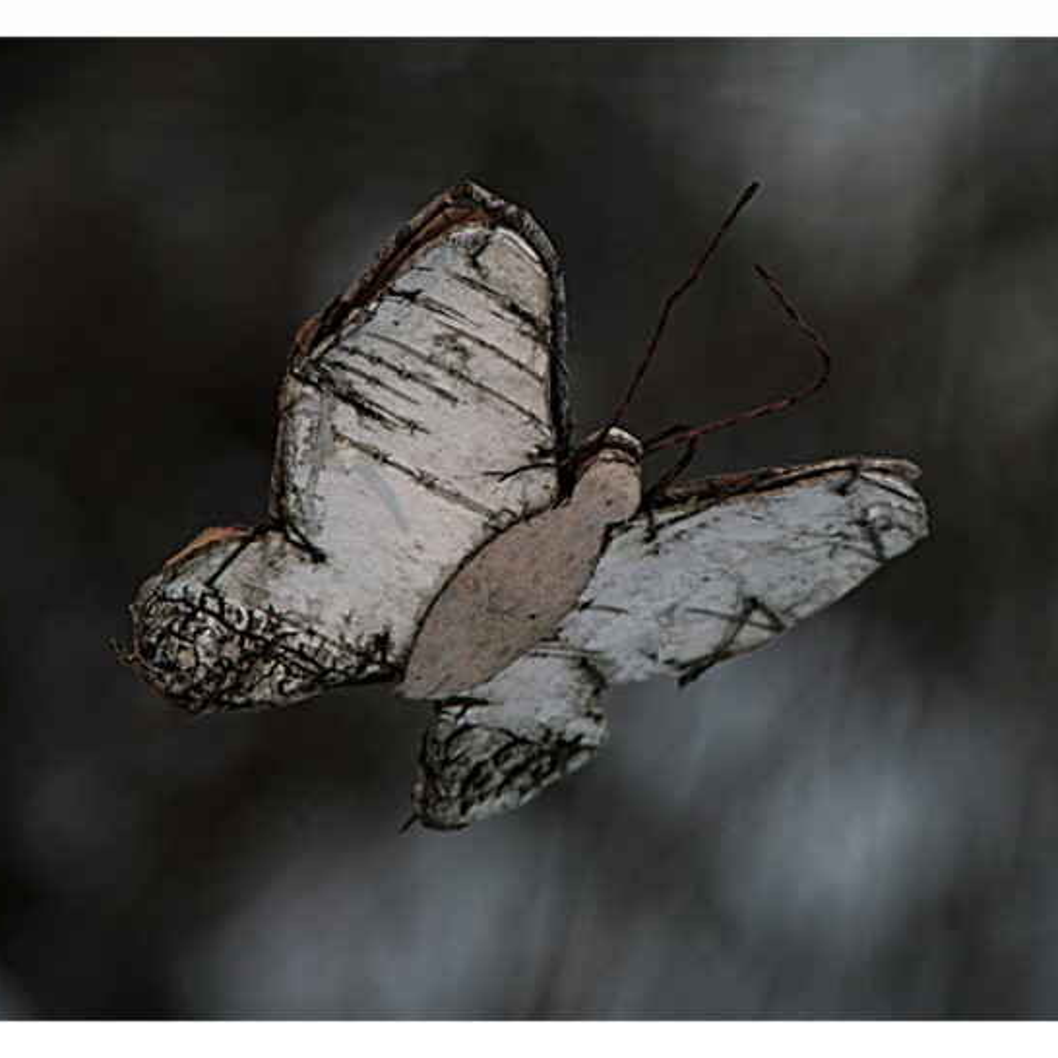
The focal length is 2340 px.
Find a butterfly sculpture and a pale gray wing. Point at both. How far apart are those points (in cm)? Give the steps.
Butterfly sculpture: pixel (489, 528), depth ≈ 32.7 cm
Pale gray wing: pixel (378, 467), depth ≈ 32.1 cm
Difference across the image ≈ 1.7 cm
Depth difference = 32.7 - 32.1 = 0.6 cm
Straight-line distance = sqrt(difference across the image^2 + depth difference^2) = sqrt(1.7^2 + 0.6^2) = 1.8 cm
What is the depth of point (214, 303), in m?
0.432
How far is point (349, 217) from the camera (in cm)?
43.8
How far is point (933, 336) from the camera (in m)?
0.461
